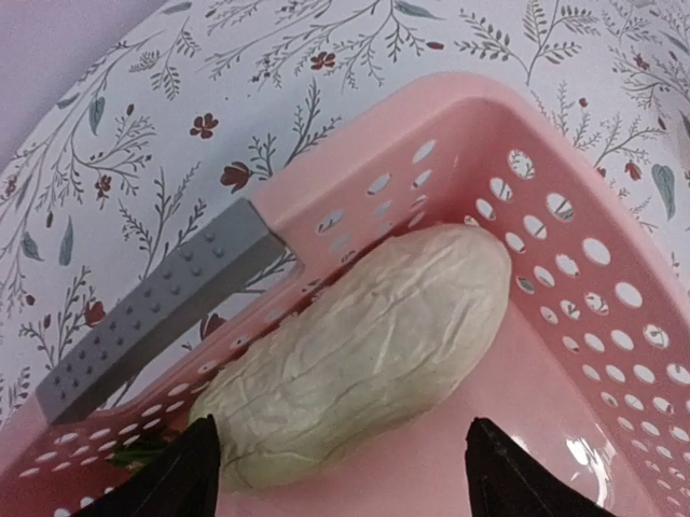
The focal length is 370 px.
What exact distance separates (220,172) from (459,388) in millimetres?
148

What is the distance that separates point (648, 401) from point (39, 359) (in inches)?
11.40

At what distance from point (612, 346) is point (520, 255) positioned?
0.04 meters

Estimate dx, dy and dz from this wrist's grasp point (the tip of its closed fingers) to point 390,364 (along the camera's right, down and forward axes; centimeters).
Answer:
(1.3, -2.2, 0.1)

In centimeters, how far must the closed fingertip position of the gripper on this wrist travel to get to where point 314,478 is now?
5.6

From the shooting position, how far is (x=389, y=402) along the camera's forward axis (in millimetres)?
95

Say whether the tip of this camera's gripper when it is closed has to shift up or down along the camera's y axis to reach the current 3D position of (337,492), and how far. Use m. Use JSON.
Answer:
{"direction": "down", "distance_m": 0.046}

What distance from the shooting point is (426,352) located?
0.10 m

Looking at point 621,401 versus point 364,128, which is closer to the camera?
point 364,128

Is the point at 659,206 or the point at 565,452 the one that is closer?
the point at 565,452

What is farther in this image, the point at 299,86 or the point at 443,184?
the point at 299,86

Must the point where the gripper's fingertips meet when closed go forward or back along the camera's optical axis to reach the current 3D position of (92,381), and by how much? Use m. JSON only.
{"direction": "back", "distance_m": 0.025}

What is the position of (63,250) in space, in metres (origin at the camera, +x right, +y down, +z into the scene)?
(-0.165, -0.002, 0.175)

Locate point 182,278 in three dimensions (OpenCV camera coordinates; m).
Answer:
(-0.033, 0.005, 0.072)

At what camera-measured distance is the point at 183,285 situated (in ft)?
0.23

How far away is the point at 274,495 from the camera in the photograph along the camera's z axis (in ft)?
0.43

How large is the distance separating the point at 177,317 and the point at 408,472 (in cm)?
11.2

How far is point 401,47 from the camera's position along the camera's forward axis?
181 mm

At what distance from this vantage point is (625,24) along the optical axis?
176 mm

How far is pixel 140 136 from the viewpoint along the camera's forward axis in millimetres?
186

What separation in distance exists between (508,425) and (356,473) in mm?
64

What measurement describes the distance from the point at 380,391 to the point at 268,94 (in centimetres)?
15.9

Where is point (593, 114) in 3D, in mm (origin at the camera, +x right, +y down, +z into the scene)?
(140, -77, 161)

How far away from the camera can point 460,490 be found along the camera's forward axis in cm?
12.4

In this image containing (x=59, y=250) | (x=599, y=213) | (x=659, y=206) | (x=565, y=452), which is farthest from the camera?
(x=59, y=250)

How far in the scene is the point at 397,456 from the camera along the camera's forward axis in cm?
13.1

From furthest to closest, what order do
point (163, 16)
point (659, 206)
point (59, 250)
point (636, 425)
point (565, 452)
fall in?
point (163, 16)
point (59, 250)
point (659, 206)
point (565, 452)
point (636, 425)
